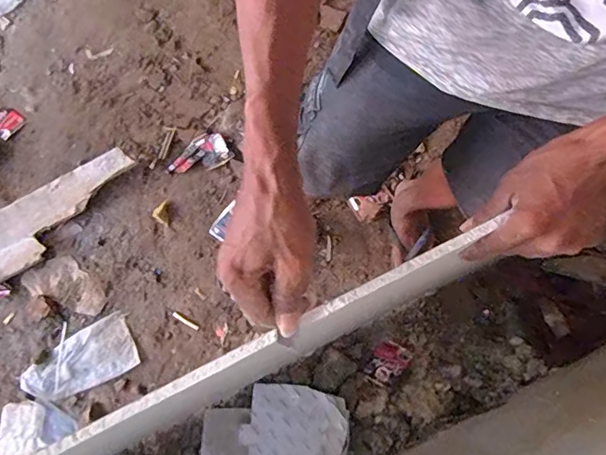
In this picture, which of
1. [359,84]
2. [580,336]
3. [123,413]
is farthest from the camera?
[580,336]

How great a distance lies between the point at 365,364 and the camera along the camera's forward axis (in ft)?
3.763

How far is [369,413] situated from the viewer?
1111mm

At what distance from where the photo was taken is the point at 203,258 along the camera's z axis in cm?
124.1

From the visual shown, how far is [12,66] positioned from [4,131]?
0.660ft

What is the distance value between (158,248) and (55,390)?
0.395m

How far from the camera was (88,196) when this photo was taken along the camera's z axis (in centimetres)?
123.4

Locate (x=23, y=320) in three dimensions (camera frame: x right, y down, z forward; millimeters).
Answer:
(-673, 223, 1192)

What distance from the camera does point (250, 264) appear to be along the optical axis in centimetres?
35.3

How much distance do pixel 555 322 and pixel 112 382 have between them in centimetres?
103.3

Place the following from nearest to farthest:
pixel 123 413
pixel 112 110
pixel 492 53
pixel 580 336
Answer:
pixel 123 413, pixel 492 53, pixel 580 336, pixel 112 110

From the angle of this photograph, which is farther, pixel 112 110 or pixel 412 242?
pixel 112 110

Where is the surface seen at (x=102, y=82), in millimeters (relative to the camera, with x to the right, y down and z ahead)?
(-551, -398, 1358)

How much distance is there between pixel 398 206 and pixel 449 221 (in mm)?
123

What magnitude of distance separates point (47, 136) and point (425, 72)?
114.1 centimetres

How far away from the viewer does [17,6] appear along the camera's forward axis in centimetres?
141.6

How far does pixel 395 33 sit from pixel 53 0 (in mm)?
1299

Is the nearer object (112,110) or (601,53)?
(601,53)

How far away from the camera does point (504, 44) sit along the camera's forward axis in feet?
1.374

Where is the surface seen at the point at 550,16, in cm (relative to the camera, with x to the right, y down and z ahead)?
(17.8, -15.2, 35.8)

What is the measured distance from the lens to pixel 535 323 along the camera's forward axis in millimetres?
1143

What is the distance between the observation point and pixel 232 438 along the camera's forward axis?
1.088 meters

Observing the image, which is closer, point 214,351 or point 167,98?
point 214,351
